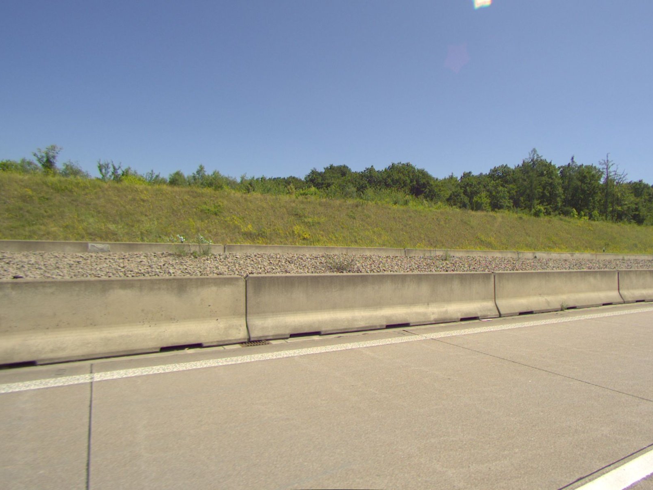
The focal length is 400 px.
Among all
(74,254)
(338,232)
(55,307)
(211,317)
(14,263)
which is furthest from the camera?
(338,232)

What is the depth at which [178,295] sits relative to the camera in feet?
19.8

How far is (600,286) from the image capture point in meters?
12.0

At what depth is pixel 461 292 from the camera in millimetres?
8945

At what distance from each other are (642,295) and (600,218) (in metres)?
72.9

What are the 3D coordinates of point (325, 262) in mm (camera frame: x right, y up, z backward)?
(-11, -396, -9555)

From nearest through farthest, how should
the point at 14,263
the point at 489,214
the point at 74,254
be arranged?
1. the point at 14,263
2. the point at 74,254
3. the point at 489,214

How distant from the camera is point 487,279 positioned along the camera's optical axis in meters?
9.38

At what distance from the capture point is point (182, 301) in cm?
613

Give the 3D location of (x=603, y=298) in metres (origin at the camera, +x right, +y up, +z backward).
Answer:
(8.29, -1.55, -11.73)

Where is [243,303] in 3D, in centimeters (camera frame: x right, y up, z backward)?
(-135, -91, -657)

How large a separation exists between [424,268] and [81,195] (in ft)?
93.5

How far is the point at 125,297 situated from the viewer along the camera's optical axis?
5.71 m

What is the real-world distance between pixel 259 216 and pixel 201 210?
4.78 metres

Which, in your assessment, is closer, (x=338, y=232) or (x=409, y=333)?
(x=409, y=333)

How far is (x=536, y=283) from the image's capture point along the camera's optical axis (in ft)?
33.9

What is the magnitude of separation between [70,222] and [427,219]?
3384cm

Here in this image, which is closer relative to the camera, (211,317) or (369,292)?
(211,317)

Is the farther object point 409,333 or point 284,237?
point 284,237

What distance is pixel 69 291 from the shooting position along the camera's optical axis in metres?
5.42

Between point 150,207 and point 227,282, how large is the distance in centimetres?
2797

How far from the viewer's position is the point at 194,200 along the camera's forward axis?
34.0 metres

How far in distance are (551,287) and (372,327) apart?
241 inches
